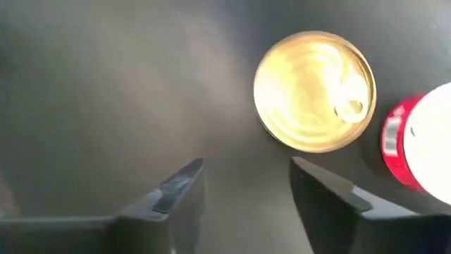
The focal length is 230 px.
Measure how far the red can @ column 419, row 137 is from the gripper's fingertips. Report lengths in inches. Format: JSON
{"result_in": 5.3}
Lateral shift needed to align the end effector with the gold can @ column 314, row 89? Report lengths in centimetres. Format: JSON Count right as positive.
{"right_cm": 5.3}
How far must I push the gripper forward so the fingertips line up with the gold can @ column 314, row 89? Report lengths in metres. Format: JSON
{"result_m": 0.073}
